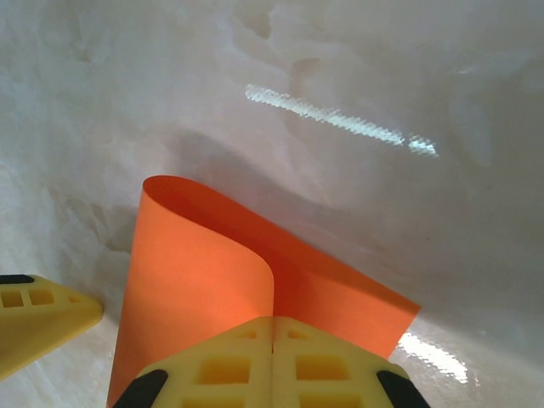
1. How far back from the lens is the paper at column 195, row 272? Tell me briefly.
Approximately 11.3cm.
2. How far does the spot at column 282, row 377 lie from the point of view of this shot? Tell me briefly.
Somewhere near 6.1cm.
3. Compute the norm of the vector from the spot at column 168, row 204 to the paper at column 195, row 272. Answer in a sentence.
My estimate is 2.5cm.
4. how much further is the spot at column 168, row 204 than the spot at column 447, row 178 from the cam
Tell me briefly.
By about 3.0cm.
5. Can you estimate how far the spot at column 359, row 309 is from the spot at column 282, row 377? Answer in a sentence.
The distance is about 4.6cm.
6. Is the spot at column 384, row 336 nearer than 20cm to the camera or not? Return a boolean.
true
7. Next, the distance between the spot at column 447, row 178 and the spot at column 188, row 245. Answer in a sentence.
That's roughly 8.0cm.
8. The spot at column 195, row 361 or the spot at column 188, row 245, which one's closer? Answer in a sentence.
That's the spot at column 195, row 361.
